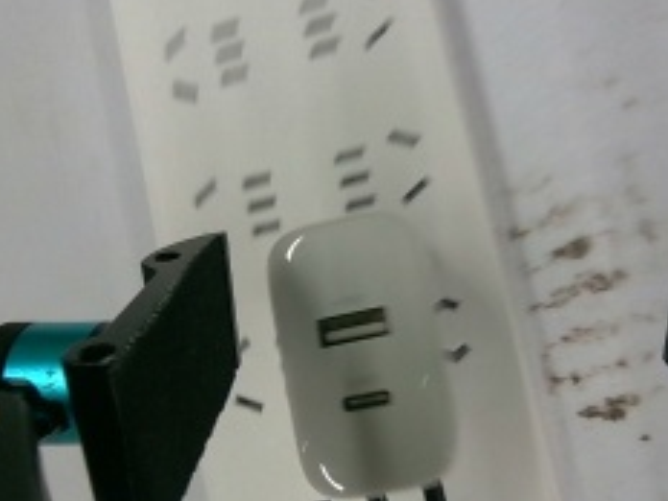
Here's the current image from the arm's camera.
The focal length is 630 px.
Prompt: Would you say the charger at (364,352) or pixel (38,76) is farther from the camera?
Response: pixel (38,76)

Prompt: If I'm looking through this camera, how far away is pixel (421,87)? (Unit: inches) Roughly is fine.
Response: 6 in

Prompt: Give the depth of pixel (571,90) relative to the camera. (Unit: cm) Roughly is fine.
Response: 18 cm

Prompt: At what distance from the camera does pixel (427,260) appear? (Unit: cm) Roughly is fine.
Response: 15 cm

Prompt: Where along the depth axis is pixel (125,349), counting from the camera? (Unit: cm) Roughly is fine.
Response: 7 cm

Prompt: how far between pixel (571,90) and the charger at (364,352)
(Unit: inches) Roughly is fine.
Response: 4 in

